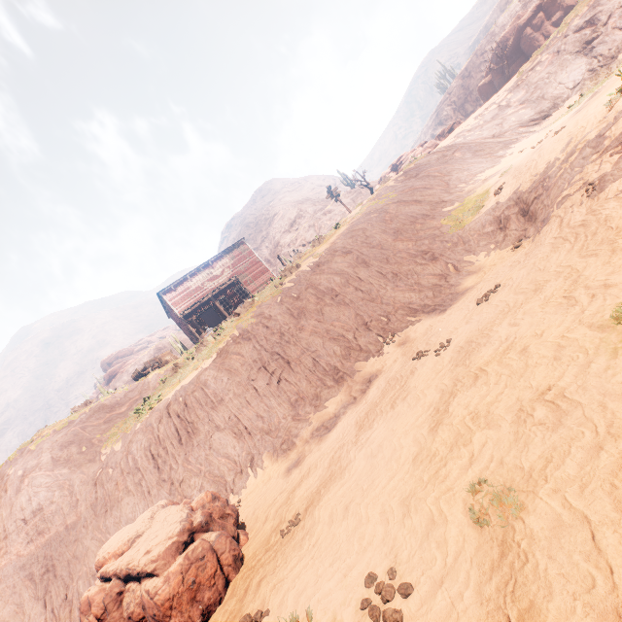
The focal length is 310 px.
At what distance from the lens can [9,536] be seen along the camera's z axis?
40.9 feet

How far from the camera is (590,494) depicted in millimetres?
2660

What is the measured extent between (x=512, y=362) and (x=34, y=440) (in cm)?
2287

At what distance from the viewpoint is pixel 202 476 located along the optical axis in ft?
36.4

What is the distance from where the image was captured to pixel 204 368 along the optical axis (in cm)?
1379

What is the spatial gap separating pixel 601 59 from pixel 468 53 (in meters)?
69.9

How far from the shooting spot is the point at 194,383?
43.7 ft

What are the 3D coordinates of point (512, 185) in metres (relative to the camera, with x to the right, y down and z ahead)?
(7.61, -4.75, 11.73)

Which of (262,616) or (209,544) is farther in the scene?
(209,544)

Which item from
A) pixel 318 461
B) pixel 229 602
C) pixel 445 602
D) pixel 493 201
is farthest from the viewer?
pixel 493 201

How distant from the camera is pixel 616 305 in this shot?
4395 mm

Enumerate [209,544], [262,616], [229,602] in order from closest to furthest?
[262,616], [229,602], [209,544]

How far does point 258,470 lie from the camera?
1048 cm

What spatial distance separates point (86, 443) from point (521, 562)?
62.3 ft

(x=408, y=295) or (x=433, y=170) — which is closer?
(x=408, y=295)

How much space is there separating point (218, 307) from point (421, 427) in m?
25.3

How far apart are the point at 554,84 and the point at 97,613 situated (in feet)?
121

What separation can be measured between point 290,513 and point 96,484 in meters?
10.9

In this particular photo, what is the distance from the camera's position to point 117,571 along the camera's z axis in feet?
20.6

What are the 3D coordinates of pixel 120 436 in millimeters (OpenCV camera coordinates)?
(-9201, 6064, 14984)

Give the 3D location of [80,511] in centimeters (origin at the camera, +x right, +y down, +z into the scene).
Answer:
(-912, 793, 1229)

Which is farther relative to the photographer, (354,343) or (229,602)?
(354,343)

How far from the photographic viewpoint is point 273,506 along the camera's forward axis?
7625 mm
